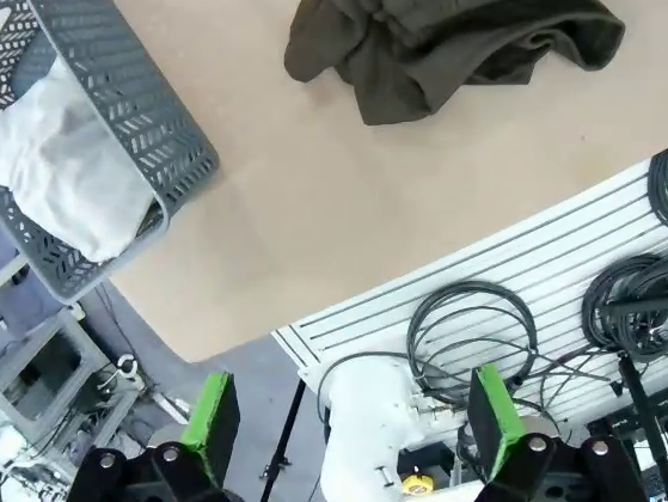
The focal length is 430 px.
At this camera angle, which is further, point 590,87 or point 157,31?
point 157,31

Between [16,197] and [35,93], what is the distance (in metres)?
0.113

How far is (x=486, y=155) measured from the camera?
0.384 meters

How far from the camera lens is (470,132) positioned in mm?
376

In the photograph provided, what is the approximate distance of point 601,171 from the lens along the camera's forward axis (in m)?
0.365

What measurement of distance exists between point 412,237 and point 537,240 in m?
0.244

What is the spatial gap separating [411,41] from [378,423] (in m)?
0.535

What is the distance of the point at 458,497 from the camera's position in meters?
0.793

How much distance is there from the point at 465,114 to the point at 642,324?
0.500 metres

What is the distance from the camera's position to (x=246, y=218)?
46.8 cm

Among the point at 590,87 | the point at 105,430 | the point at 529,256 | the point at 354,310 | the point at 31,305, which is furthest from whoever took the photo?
the point at 31,305

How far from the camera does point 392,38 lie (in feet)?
1.062

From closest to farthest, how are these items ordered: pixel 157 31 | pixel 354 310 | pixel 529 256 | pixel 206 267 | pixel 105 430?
pixel 157 31 < pixel 206 267 < pixel 529 256 < pixel 354 310 < pixel 105 430

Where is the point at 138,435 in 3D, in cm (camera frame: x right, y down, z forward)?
(-121.2, 114.3, 231.8)

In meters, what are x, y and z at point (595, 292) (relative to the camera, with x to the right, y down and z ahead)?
(0.398, 0.065, 0.573)

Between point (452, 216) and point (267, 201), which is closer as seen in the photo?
point (452, 216)

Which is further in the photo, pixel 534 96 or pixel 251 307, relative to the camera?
pixel 251 307

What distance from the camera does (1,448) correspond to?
1.321 meters

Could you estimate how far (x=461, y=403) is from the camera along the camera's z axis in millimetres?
702

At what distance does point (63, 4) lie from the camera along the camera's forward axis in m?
0.292

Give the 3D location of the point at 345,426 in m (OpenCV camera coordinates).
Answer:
(0.018, 0.271, 0.633)

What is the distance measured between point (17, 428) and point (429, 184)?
6.204 feet

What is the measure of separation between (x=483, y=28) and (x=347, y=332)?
21.17 inches
